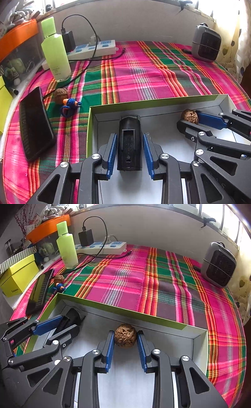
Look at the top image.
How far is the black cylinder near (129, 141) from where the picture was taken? 10 centimetres.
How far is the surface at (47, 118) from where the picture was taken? 14 centimetres.
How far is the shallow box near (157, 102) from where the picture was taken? 13 centimetres.
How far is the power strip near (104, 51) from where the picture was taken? 28 centimetres.
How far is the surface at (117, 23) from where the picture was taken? 37 centimetres.
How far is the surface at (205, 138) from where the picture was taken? 7 centimetres.
